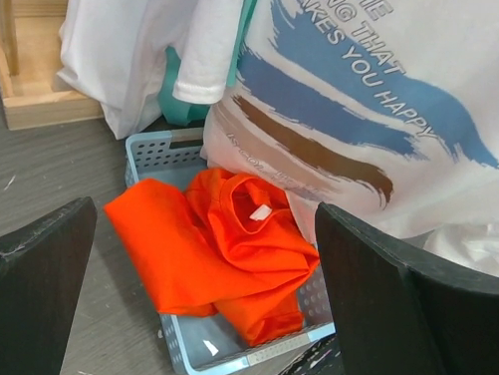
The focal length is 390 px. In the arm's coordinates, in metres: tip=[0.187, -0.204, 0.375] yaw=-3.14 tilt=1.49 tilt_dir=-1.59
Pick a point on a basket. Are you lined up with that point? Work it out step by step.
Basket: pixel (206, 349)
Going straight down, the gripper lands at: (108, 356)
Gap right in the picture: about 0.114 m
Gap up in the picture: about 0.012 m
Picture right, in the arm's axes = (cos(yaw), sin(yaw)) = (cos(-3.14), sin(-3.14)) = (-1.000, -0.002)
Picture up, in the arm's axes = (-sin(yaw), cos(yaw)) = (0.002, -1.000)
Move = gap right * picture right + gap up * picture up = 0.114 * (-1.000, -0.002) + 0.012 * (0.002, -1.000) = (-0.114, -0.012) m
Target = tip + move = (0.187, -0.204) + (-0.114, -0.012) = (0.073, -0.216) m
Length of the move = sqrt((-0.114)^2 + (-0.012)^2) = 0.115 m
Lined up (within 0.02 m)? 0.115 >= 0.02, so no
